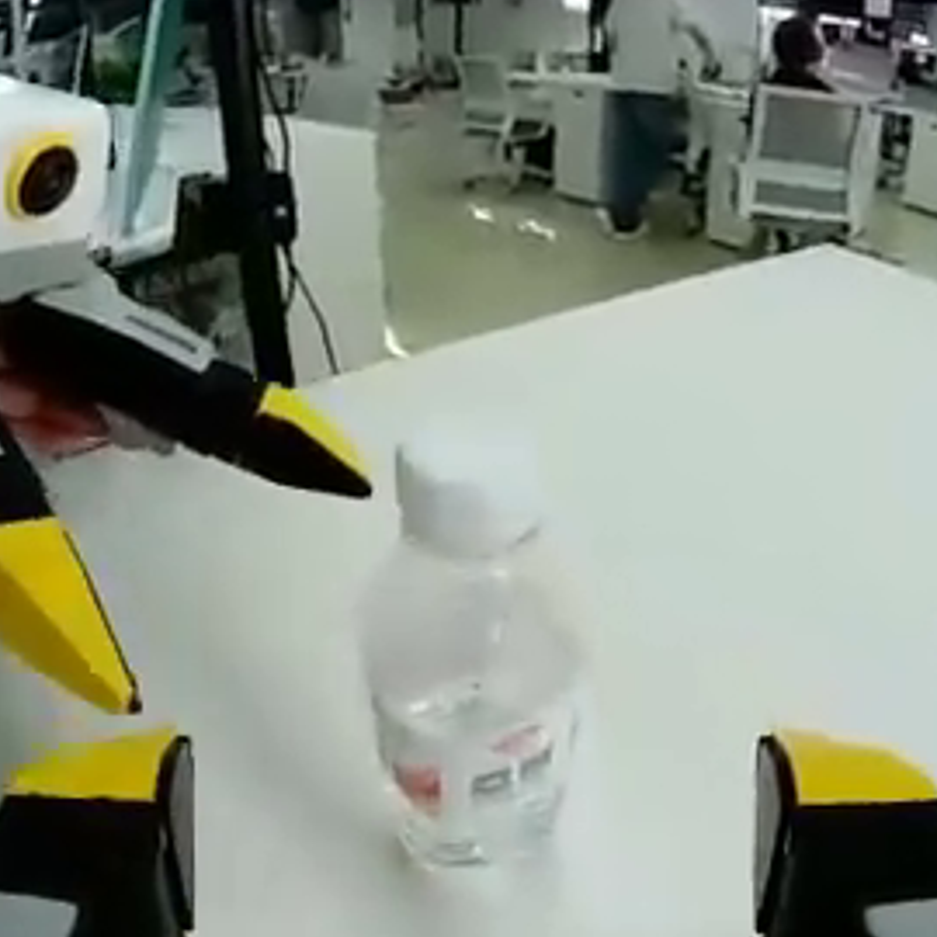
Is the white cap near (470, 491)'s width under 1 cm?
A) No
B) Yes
A) No
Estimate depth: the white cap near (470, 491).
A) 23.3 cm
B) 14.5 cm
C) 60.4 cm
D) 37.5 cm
B) 14.5 cm
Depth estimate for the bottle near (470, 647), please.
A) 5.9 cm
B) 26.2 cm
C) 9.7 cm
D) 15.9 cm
D) 15.9 cm
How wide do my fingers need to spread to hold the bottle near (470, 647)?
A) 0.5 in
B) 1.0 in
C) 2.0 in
C) 2.0 in
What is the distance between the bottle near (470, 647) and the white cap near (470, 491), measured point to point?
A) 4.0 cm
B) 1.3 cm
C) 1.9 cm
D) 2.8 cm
A) 4.0 cm
